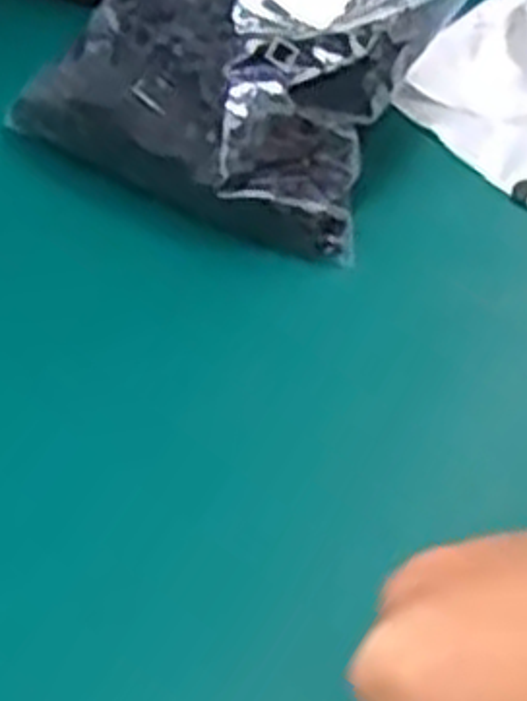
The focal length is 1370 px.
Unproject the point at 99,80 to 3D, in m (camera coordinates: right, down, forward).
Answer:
(-0.053, -0.089, 0.452)

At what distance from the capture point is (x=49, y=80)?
1.544 ft

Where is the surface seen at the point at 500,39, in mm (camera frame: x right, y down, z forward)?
(89, -117, 509)

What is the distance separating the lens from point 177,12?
1.436 ft

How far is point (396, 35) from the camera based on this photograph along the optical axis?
0.443 m

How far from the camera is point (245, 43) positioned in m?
0.430

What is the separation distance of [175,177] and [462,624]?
0.240 metres

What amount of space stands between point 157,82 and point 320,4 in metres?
0.058

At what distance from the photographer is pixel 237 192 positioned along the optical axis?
0.433m

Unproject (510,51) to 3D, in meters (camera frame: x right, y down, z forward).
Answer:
(0.092, -0.111, 0.504)

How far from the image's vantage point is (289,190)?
43.3cm

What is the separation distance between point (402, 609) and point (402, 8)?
0.842 feet

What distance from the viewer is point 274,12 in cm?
43.3

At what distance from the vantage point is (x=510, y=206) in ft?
1.493

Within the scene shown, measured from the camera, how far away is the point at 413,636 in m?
0.239
